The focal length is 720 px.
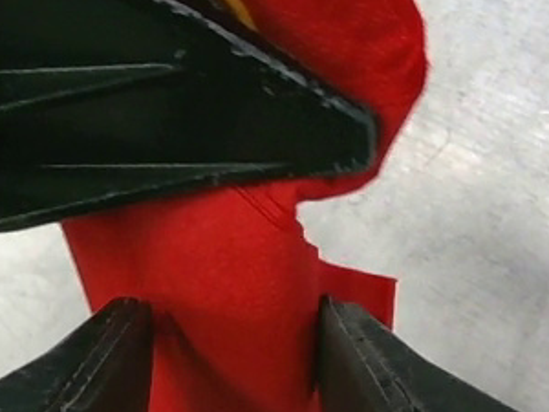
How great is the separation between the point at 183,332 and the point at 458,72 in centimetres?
22.9

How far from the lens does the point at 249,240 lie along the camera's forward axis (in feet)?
0.439

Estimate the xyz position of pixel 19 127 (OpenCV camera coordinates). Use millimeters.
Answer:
(-47, -14, 130)

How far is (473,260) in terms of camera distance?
316mm

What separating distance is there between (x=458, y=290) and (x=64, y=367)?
0.801 ft

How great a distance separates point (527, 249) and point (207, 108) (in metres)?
0.221

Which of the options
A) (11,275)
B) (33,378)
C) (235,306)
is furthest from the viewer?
(11,275)

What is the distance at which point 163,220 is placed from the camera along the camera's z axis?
140 mm

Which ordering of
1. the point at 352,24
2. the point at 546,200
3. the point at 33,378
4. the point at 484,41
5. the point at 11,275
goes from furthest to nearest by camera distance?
1. the point at 11,275
2. the point at 484,41
3. the point at 546,200
4. the point at 352,24
5. the point at 33,378

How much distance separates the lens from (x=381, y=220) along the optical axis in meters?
0.337

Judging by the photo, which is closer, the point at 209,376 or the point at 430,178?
the point at 209,376

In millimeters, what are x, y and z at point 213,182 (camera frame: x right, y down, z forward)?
(-11, -4, 132)

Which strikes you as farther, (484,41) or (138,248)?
(484,41)

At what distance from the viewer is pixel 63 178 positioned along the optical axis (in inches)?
5.27

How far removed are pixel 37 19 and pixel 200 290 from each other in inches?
2.30

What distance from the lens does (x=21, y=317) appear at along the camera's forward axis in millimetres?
428

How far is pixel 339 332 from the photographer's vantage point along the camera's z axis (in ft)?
0.399

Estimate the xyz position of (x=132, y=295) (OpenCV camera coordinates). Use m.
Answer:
(-0.030, 0.019, 0.151)

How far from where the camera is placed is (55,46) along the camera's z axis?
117 millimetres

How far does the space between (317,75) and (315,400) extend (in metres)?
0.071

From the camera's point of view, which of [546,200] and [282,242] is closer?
[282,242]

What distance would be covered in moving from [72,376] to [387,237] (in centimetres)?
25.2

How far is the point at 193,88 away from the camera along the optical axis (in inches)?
4.72
